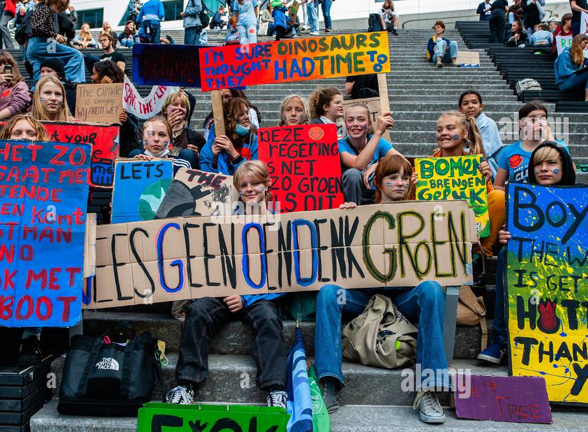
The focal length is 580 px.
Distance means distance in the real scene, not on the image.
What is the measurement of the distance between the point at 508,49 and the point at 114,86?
11.1 m

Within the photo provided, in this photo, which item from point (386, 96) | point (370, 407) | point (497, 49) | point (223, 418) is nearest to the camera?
point (223, 418)

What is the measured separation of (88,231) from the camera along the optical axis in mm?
3612

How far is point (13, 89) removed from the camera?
6022 mm

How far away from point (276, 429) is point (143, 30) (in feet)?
39.2

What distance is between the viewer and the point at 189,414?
9.74 feet

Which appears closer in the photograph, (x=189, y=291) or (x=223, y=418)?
(x=223, y=418)

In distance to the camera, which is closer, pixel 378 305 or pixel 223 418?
pixel 223 418

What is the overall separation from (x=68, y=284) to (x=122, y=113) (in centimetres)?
318

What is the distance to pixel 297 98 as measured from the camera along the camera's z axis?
5488 millimetres

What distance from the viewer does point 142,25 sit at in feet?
42.6

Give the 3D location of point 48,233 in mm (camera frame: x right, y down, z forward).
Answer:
(-1543, 110, 3516)

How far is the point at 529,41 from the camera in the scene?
16.3 meters

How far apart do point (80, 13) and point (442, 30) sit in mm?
37681

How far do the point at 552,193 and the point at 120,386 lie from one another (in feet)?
9.82

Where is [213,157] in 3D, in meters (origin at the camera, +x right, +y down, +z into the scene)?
(-0.73, -0.53, 5.18)

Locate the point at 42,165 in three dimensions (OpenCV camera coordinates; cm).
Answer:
(-165, -34, 370)

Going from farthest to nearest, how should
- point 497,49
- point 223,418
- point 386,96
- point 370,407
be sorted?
point 497,49 > point 386,96 > point 370,407 > point 223,418

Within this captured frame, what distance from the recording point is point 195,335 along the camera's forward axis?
11.6 feet

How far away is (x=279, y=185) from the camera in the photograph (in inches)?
193

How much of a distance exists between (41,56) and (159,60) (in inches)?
119

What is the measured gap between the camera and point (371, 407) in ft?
11.4

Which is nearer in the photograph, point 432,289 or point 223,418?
point 223,418
